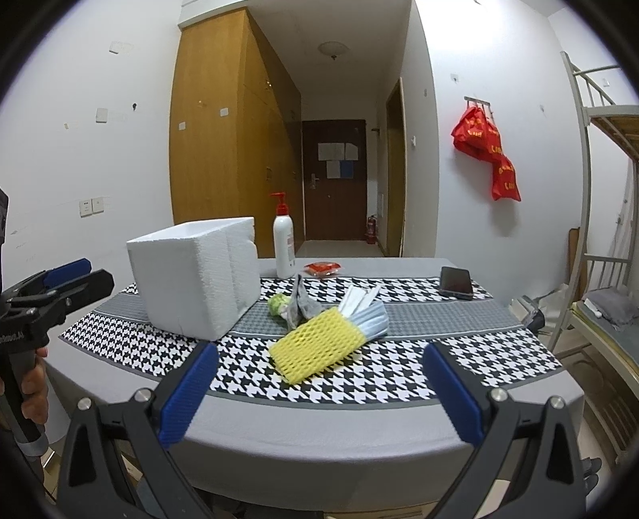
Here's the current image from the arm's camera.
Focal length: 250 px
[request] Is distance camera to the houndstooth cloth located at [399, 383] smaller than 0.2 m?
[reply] no
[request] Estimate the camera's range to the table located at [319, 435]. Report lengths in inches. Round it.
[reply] 7 in
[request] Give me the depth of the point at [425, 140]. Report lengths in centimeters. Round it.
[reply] 145 cm
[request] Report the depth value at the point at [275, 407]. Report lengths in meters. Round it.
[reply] 0.22 m
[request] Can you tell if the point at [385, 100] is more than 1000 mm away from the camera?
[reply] yes
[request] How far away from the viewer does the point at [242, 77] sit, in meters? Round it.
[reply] 1.35 m
